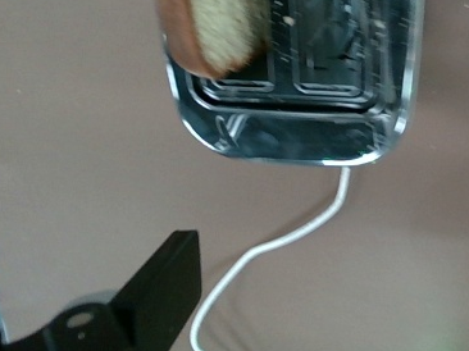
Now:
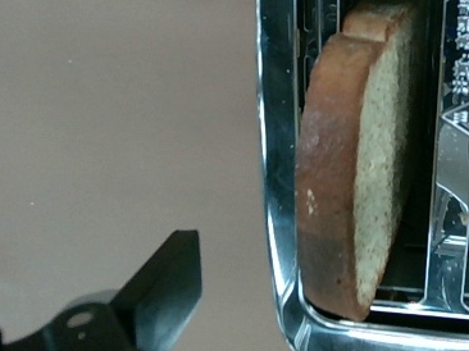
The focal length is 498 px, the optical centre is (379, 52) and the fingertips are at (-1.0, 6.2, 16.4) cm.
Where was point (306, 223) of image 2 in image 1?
out of view
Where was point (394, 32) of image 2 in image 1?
out of view
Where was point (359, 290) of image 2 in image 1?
[204, 51]
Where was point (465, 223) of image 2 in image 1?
[291, 25]
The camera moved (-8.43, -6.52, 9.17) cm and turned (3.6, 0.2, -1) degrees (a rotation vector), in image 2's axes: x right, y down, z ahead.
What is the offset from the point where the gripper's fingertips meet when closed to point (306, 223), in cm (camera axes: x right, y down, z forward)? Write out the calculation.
Same point in image 1: out of view, so can't triangulate
Depth by eye ≈ 14.7 cm
Right of the camera = (x − centre x) × depth ÷ focal length = (306 − 379) × 14.7 ÷ 498 = -2.2 cm
Down from the camera = (y − centre y) × depth ÷ focal length = (223 − 52) × 14.7 ÷ 498 = 5.0 cm
Offset = (right, down, depth) − fingertips = (-2.2, 5.0, 14.7) − (-1.0, 6.2, 16.4) = (-1.2, -1.2, -1.7) cm
If I closed now, would that point be between the fingertips? maybe
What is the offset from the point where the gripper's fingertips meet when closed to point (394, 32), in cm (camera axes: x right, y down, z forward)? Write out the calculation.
Same point in image 1: out of view, so can't triangulate
Depth by eye ≈ 17.0 cm
Right of the camera = (x − centre x) × depth ÷ focal length = (394 − 379) × 17.0 ÷ 498 = 0.5 cm
Down from the camera = (y − centre y) × depth ÷ focal length = (32 − 52) × 17.0 ÷ 498 = -0.7 cm
Offset = (right, down, depth) − fingertips = (0.5, -0.7, 17.0) − (-1.0, 6.2, 16.4) = (1.5, -6.9, 0.6) cm
If I closed now, would that point be between the fingertips? no
